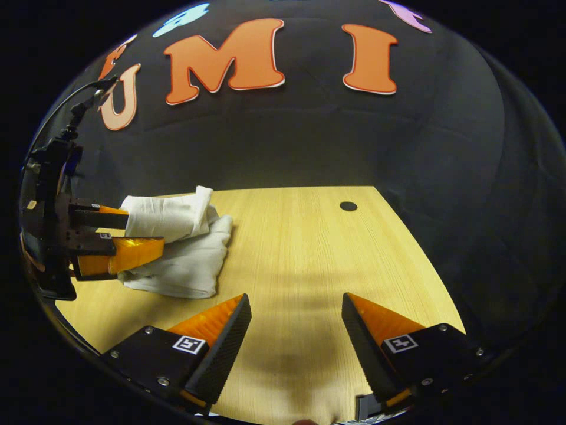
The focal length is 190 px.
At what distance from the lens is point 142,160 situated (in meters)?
0.566

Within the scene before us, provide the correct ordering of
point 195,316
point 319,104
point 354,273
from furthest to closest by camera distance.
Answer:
point 319,104 > point 354,273 > point 195,316

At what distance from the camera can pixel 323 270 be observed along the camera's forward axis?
339 millimetres

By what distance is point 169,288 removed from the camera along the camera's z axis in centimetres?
29.0

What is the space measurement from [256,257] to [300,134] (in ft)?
1.282

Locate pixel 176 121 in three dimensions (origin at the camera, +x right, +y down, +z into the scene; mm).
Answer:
(-342, -326, 464)

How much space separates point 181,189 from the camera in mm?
669

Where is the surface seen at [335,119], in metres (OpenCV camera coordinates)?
(0.140, -0.292, 0.449)

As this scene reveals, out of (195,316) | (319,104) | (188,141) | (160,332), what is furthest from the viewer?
(188,141)

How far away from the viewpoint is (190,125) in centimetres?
47.8

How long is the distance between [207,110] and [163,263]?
47.0 centimetres

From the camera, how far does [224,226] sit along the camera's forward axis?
41.5cm

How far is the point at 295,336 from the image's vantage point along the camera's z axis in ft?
0.746

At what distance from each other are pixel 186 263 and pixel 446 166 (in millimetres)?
747

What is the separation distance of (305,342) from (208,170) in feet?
2.028

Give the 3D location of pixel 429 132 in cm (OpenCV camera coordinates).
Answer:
(45.3, -29.2, 40.6)

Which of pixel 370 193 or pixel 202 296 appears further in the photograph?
pixel 370 193

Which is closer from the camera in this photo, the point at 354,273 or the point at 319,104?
the point at 354,273

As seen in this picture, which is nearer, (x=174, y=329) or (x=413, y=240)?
(x=174, y=329)

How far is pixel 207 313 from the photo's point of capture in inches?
4.20

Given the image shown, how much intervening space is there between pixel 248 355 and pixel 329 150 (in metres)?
0.589

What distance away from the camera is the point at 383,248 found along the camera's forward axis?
36.6 centimetres

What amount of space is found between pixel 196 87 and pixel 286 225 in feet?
1.718
